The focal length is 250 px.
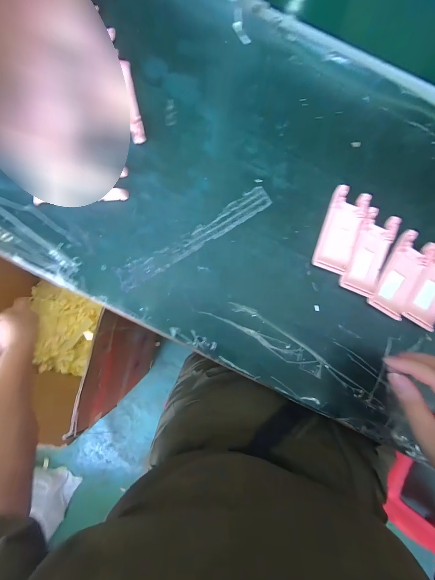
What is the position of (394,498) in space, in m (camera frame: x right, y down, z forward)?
(0.583, 0.688, 0.831)

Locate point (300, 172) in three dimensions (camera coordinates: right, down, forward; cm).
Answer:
(10.3, -14.7, 31.6)

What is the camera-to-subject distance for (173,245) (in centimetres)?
29.8

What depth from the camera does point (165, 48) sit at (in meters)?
0.323

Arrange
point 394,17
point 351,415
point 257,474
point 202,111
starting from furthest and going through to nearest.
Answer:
1. point 394,17
2. point 202,111
3. point 351,415
4. point 257,474

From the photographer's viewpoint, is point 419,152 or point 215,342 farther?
point 419,152

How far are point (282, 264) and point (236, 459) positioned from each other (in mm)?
209

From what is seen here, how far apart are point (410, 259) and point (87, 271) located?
382mm

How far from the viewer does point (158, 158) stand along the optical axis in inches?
12.07

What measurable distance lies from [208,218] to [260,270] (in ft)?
0.289

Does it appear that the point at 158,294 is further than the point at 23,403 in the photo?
No

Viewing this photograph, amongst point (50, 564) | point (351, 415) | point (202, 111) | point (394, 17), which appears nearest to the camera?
point (50, 564)

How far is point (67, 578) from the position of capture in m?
0.143

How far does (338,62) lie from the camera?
31.0 centimetres

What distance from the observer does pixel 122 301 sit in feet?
0.947

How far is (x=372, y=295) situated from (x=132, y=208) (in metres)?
0.299

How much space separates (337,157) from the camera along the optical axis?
1.061 ft

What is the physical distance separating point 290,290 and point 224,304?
0.080 meters

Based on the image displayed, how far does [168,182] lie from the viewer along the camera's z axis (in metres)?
0.305

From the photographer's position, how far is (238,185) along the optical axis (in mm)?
311

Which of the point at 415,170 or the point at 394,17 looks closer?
the point at 415,170

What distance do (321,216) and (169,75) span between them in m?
0.262

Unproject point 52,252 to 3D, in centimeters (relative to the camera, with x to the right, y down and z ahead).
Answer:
(-18.9, -4.3, 28.9)
